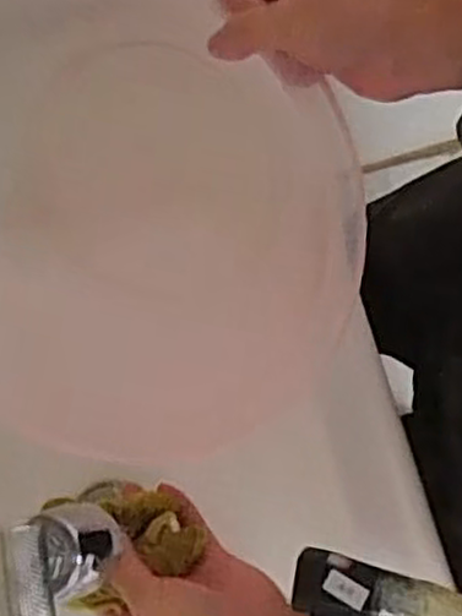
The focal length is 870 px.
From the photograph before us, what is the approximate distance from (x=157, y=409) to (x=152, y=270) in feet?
0.370

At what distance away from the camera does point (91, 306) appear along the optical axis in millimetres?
701

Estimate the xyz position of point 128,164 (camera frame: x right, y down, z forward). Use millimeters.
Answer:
(-80, -111, 673)

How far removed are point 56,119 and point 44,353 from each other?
0.600 ft

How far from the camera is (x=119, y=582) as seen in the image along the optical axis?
518mm

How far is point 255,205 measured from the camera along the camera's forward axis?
685 millimetres

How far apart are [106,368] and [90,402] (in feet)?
0.099

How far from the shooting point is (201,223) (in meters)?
0.694

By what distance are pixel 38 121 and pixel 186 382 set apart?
0.234 metres

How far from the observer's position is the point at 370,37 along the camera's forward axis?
457mm

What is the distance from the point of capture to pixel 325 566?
0.484 m

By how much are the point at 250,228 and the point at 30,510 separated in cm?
28.4

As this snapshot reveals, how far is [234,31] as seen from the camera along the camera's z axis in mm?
486

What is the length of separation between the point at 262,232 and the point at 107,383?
174mm

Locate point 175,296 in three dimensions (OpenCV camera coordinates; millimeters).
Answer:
(-45, -9, 708)

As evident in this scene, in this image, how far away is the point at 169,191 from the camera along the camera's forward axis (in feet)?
2.248

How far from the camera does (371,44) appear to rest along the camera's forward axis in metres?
0.459

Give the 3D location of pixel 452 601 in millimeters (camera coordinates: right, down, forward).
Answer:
(120, 159, 467)
